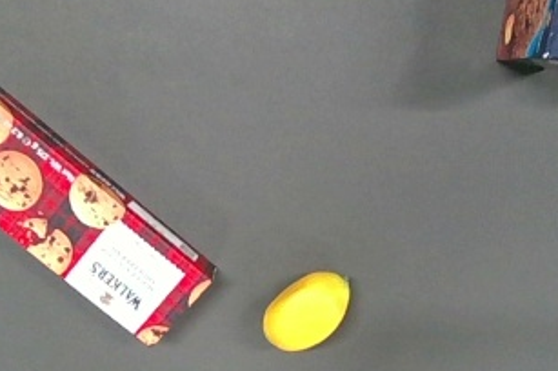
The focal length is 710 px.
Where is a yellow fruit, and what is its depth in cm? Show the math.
Pixel: (306, 311)
Endpoints: (270, 341), (348, 282)
Span in pixels = √((348 - 270)² + (341 - 282)²) = 98 px
Actual span ≈ 8.2 cm
Depth = focal length · actual span / span in pixels = 710 · 8.2 / 98 = 59.4 cm
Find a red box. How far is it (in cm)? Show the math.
Pixel: (69, 213)
Endpoints: (35, 257), (101, 173)
Span in pixels = √((101 - 35)² + (257 - 173)²) = 107 px
Actual span ≈ 8.8 cm
Depth = focal length · actual span / span in pixels = 710 · 8.8 / 107 = 58.4 cm
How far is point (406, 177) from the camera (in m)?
0.590
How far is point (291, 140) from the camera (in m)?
0.584
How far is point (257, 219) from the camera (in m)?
0.605
